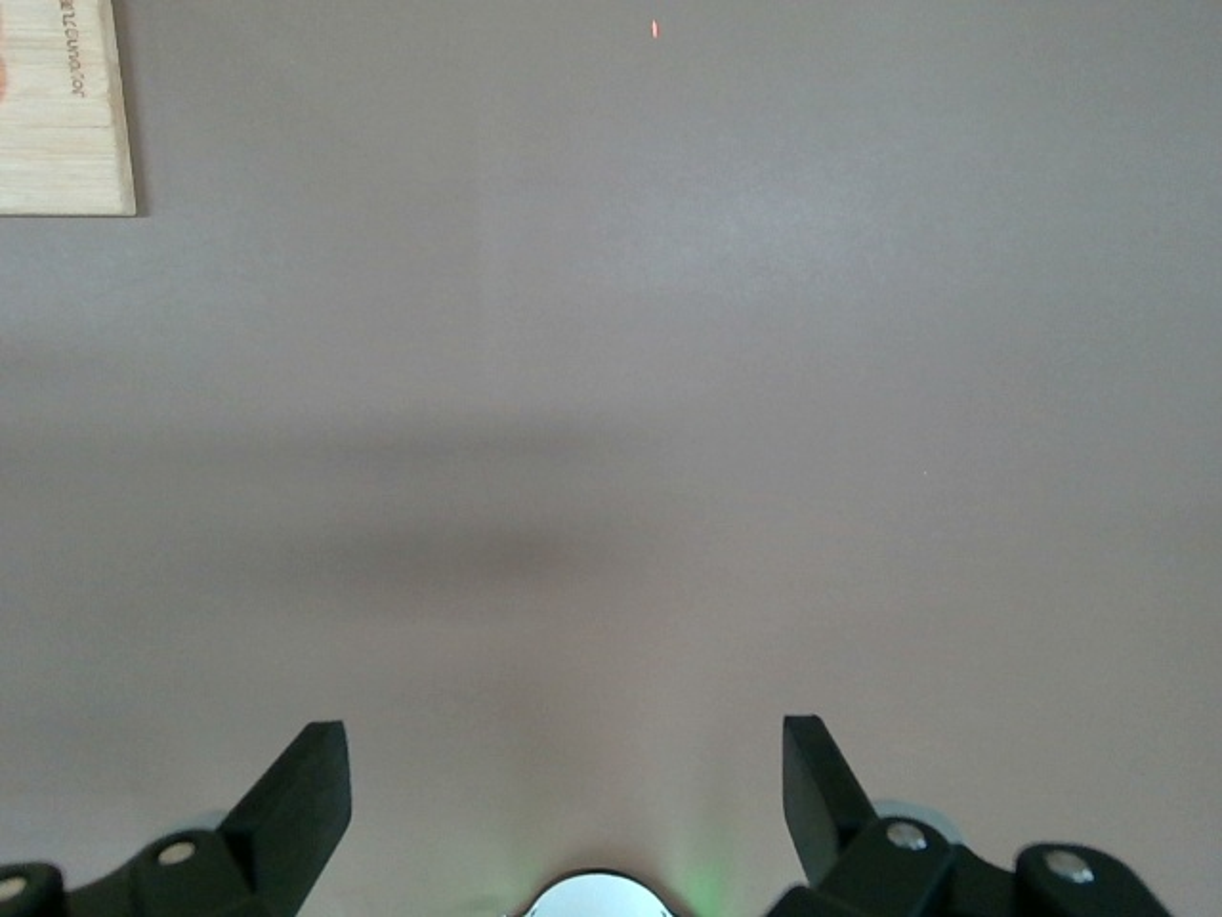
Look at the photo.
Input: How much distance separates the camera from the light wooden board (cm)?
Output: 57.5cm
